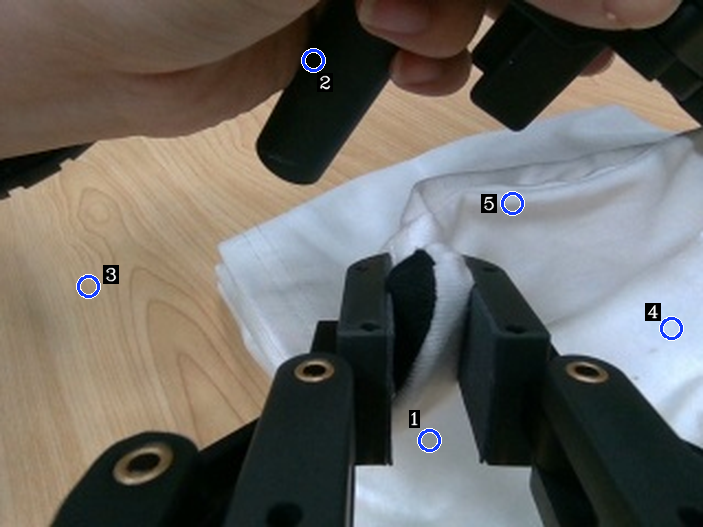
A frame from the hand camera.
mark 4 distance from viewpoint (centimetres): 16.6
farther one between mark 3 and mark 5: mark 3
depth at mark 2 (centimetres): 12.7
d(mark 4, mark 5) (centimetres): 8.8
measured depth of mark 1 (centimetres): 15.9
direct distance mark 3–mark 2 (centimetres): 18.4
